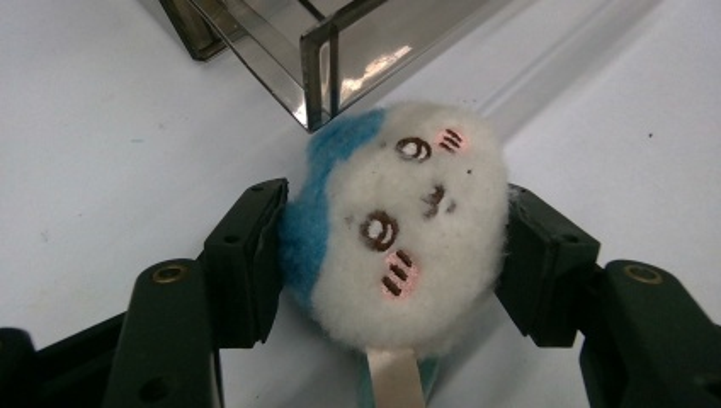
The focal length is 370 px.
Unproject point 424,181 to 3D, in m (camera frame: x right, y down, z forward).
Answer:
(0.012, -0.004, 0.070)

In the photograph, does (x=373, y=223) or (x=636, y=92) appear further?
(x=636, y=92)

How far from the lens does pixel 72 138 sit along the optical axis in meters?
0.12

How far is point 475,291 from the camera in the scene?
0.07 metres

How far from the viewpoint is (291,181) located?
11.4 cm

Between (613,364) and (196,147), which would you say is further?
(196,147)

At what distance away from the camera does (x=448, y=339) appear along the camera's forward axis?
71 mm

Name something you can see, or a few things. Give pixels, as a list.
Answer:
- smoky clear-plastic drawer box (340, 51)

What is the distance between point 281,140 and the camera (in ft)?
0.39

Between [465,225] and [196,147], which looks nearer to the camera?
[465,225]

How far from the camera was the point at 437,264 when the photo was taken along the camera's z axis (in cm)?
6.7

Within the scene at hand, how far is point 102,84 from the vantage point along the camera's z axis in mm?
127

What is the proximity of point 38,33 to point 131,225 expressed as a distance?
0.293ft

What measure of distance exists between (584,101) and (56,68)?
0.609ft

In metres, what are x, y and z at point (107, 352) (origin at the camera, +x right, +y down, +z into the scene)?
(-0.044, 0.026, 0.064)

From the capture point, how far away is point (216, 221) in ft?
0.36
